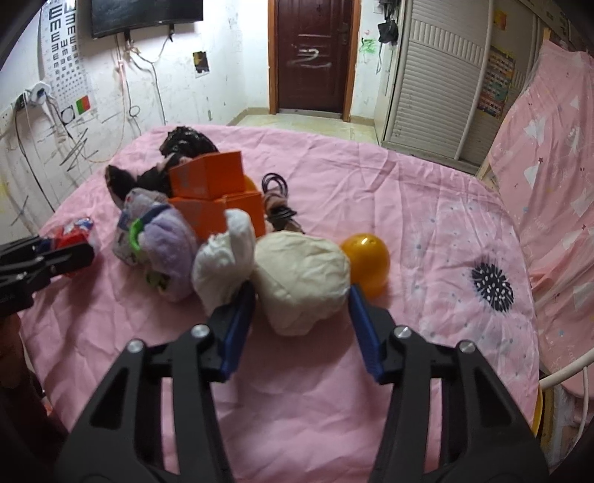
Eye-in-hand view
From the viewpoint of this shot, is the point at (378, 81) under 100 cm away? Reply YES or NO.

NO

Work out how far the point at (231, 350) is from the cream crumpled paper wad at (302, 279).

roughly 4.6 cm

does the cream crumpled paper wad at (302, 279) sit closer to the lens than the yellow plastic ball at (367, 260) does
Reply YES or NO.

YES

depth check: the point at (258, 345) vs the point at (225, 46), which is farther

The point at (225, 46) is further.

